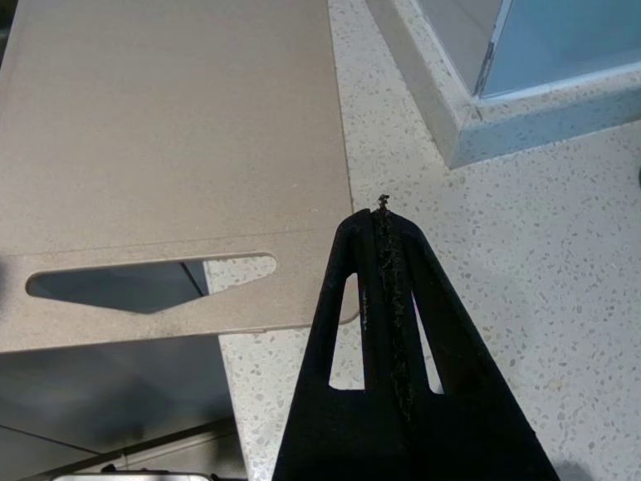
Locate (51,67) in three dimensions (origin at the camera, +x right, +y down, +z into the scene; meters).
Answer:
(-0.200, -0.129, 0.401)

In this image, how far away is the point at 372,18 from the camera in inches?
16.12

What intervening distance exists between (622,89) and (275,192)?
0.226 metres

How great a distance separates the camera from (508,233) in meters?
0.328

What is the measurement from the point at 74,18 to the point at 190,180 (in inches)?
7.41

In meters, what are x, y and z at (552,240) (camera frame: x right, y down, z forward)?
(0.141, 0.000, 0.324)

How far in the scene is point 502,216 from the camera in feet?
1.094

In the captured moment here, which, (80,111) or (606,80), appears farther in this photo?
(80,111)

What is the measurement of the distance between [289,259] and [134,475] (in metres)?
0.728

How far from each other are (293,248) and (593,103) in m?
0.209

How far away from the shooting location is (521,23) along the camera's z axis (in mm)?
276

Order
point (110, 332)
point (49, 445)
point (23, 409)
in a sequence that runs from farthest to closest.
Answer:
point (49, 445) → point (23, 409) → point (110, 332)

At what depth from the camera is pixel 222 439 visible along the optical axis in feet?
3.414

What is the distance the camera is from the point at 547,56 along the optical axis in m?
0.304

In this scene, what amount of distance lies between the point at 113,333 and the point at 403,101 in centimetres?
24.1

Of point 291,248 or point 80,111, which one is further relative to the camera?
point 80,111

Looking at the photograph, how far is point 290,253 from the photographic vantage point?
0.324 metres

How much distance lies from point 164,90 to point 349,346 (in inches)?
8.96

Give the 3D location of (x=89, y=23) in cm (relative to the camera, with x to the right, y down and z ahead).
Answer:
(-18.1, -16.9, 42.0)

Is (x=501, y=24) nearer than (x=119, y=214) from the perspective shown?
Yes

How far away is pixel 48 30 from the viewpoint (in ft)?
1.371

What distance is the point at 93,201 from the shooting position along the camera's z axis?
0.346m

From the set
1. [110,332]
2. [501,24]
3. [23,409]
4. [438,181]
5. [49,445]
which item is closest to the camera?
[501,24]
